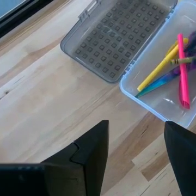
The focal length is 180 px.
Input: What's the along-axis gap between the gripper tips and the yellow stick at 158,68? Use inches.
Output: 9 in.
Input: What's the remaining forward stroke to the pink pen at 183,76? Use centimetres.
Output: 21 cm.
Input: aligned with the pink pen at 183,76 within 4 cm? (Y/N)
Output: N.
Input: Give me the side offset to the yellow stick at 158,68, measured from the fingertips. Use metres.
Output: 0.05 m to the right.
